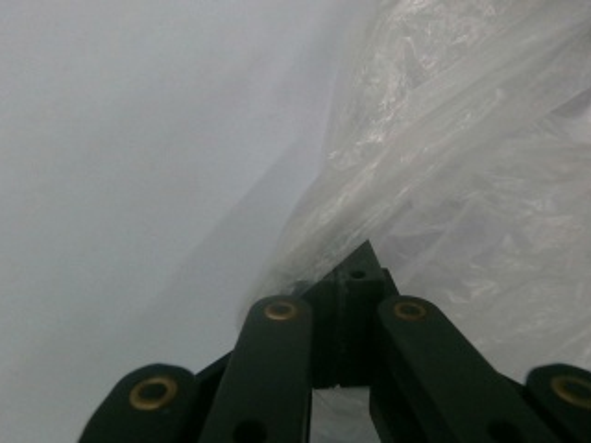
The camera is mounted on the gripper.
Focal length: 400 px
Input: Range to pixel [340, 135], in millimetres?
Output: Roughly 123mm.
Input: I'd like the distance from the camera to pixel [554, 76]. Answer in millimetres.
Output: That's 129mm.
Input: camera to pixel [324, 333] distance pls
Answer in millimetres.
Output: I'd say 80mm.
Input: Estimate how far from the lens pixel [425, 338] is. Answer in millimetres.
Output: About 65mm.
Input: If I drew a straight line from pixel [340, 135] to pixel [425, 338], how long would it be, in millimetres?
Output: It comes to 73mm.
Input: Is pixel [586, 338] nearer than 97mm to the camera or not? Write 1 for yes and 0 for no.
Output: 0
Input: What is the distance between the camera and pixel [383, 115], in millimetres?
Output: That's 124mm.
